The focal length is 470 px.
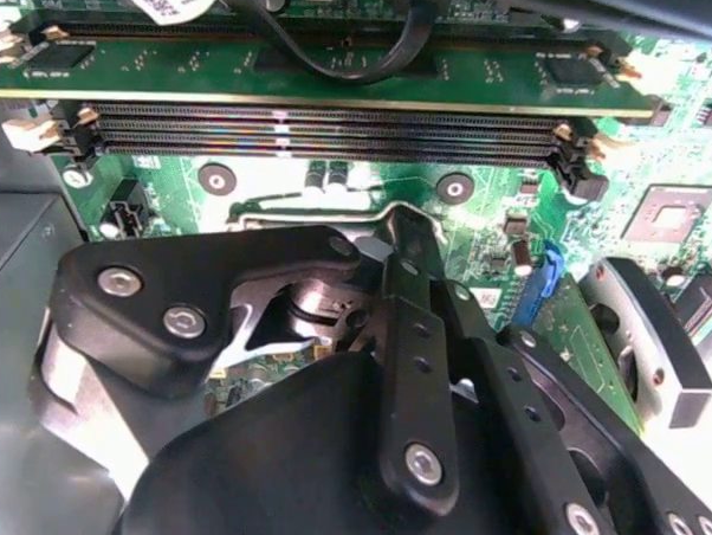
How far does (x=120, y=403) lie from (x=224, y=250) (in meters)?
0.037

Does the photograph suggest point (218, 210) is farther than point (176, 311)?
Yes

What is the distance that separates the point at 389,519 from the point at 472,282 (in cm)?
13.2

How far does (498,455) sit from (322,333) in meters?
0.052

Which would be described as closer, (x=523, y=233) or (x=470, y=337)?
(x=470, y=337)

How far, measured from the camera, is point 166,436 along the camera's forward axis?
6.8 centimetres

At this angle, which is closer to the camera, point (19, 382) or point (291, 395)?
point (291, 395)

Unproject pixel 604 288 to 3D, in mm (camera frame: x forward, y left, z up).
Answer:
(139, -75, -6)

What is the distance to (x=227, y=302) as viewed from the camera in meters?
0.083

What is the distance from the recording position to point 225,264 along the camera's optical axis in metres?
0.091

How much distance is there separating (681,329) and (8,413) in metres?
0.197

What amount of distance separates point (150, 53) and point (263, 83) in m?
0.030

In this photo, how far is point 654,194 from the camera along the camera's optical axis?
5.90 inches

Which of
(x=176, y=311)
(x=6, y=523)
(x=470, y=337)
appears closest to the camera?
(x=176, y=311)

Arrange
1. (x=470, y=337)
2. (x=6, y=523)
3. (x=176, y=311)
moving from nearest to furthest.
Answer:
(x=176, y=311)
(x=470, y=337)
(x=6, y=523)

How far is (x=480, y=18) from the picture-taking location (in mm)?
114

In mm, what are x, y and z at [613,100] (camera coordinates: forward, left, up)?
(96, -53, 35)

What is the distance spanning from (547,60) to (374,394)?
85 millimetres

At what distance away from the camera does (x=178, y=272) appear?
0.084m

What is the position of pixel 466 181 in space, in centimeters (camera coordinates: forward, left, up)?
(15.0, -3.5, 2.7)

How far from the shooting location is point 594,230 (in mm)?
161

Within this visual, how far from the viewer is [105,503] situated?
20.4 centimetres

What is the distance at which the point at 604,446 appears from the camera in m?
0.095
